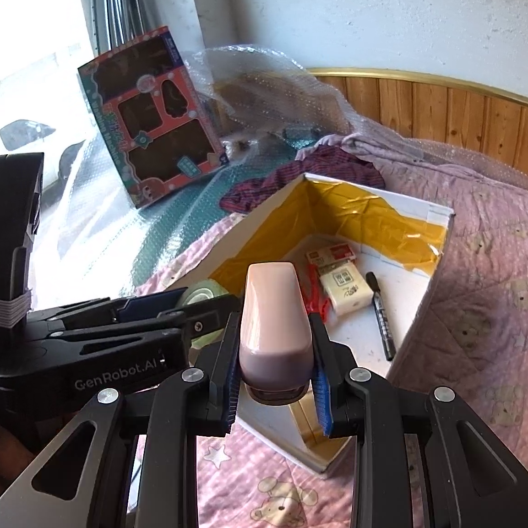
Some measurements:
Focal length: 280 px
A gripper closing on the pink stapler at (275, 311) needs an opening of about 2.3 centimetres.
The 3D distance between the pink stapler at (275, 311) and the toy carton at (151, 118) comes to 75.3 centimetres.
